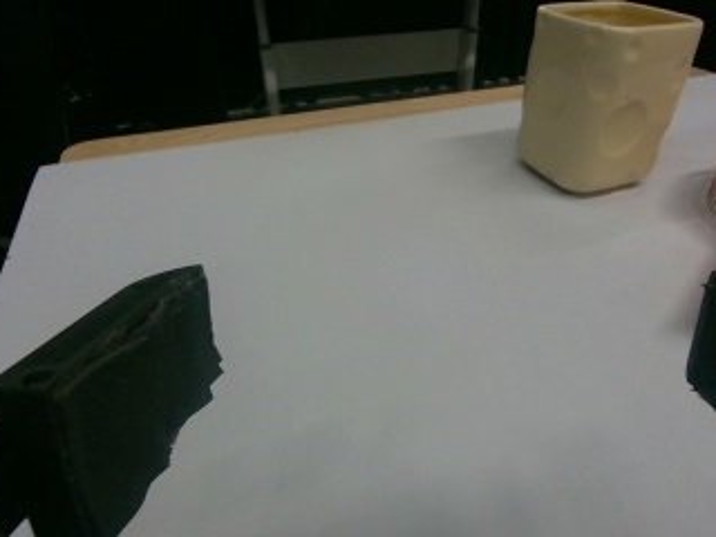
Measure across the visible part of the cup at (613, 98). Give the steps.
Physical span ≈ 10.0 cm
Opposite edges: (524, 82), (673, 110)
Apparent span = sqrt((673 - 524)^2 + (110 - 82)^2) = 152 px
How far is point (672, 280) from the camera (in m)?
0.272
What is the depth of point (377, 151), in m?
0.401
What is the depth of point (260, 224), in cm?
31.0
